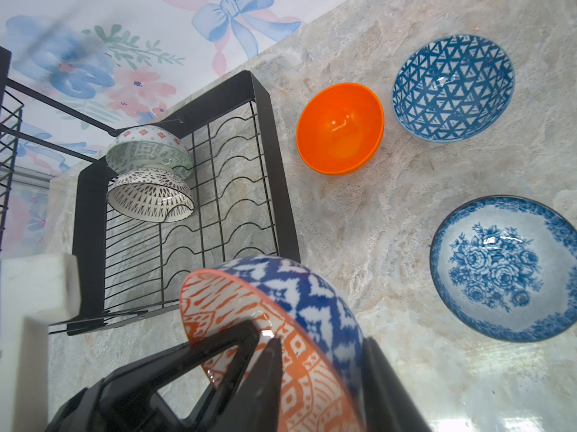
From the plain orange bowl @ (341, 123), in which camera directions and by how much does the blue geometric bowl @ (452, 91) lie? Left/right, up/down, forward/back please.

right 13 centimeters; up 3 centimeters; back 3 centimeters

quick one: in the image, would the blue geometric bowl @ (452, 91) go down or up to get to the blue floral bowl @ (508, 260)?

down

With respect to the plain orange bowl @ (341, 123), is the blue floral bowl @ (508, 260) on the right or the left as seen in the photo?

right

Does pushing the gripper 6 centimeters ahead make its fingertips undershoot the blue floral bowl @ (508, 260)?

yes

